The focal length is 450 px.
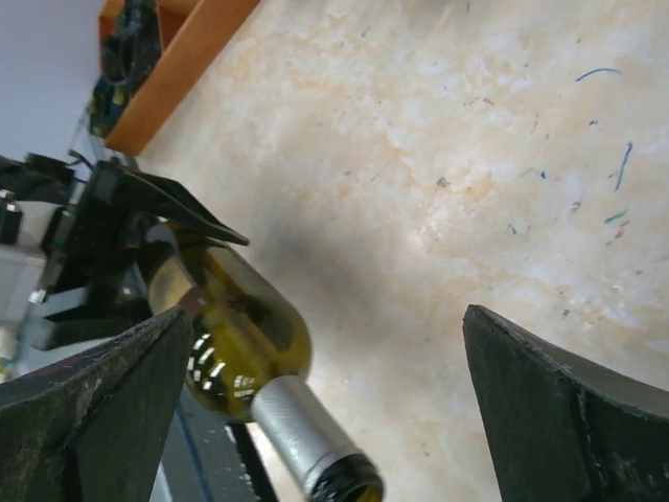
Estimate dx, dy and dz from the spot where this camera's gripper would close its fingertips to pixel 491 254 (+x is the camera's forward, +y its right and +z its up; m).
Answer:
(0.115, 0.094, 0.019)

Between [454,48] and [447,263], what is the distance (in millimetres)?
145

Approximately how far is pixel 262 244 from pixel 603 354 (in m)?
0.285

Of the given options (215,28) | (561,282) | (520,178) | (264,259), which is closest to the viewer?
(561,282)

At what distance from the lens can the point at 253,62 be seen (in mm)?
470

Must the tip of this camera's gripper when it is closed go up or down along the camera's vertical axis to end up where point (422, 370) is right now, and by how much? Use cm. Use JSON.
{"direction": "down", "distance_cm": 5.4}

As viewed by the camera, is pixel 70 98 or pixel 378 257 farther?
pixel 70 98

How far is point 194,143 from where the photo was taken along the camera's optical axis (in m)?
0.530

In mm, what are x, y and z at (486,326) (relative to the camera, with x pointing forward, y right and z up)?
(127, 43, -21)

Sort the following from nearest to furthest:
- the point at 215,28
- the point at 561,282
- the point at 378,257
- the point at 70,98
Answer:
the point at 561,282 → the point at 378,257 → the point at 215,28 → the point at 70,98

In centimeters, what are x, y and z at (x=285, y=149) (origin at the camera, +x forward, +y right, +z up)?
(41.1, -4.4, 9.2)

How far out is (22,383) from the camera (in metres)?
0.086

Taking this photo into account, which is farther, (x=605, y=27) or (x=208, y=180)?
(x=208, y=180)

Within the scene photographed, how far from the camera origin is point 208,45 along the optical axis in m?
0.507

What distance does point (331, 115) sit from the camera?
376 millimetres

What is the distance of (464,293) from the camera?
272 mm

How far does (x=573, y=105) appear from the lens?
244 mm

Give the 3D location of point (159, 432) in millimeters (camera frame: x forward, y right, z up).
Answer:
(120, -47, -48)

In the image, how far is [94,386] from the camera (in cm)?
8.8

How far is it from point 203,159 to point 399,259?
0.989 ft

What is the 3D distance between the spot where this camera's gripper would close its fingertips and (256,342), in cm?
7.9

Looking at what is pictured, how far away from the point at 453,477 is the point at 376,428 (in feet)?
0.196

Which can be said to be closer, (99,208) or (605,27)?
(605,27)

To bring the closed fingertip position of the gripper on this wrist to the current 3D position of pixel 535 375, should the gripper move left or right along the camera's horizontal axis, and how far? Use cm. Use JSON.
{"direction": "right", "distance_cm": 4.6}

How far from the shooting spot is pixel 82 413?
0.274ft

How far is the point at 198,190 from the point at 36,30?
0.472m

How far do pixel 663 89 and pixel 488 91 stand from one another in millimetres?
93
